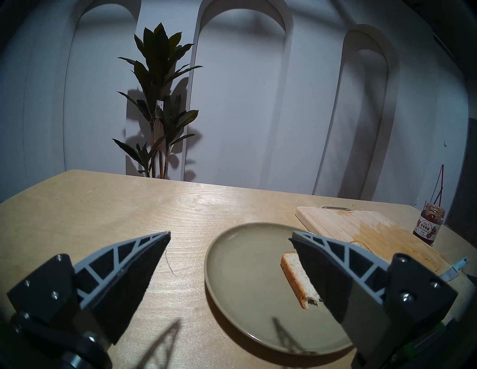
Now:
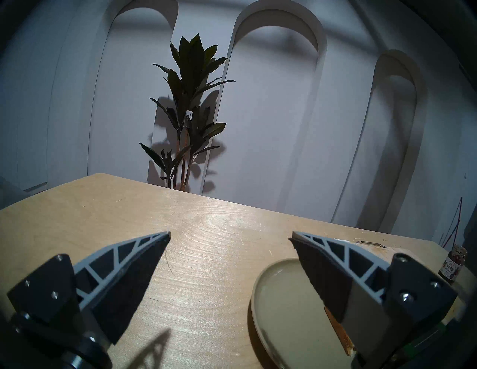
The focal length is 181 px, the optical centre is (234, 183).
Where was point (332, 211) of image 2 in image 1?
[313, 184]
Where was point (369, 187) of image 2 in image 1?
[345, 162]
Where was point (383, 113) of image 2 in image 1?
[355, 87]
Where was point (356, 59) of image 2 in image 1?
[324, 36]
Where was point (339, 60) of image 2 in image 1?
[306, 38]
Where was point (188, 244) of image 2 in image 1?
[155, 222]
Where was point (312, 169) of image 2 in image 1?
[289, 148]
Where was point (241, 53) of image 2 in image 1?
[208, 39]
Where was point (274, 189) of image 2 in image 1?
[254, 171]
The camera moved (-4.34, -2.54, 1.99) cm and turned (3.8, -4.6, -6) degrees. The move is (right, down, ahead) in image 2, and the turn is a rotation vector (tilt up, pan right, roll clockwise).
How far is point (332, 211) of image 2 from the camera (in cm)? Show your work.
In image 1: (313, 184)
Lens distortion: small
Without the rotation = (313, 184) rotated by (-3.8, 4.6, 6) degrees = (330, 206)
Parallax in y = 206 - 211 = -5 px, too small to triangulate
Depth ≈ 168.6 cm
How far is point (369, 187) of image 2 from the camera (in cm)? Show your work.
In image 1: (345, 162)
Lens distortion: too large to triangulate
Depth ≈ 182.6 cm
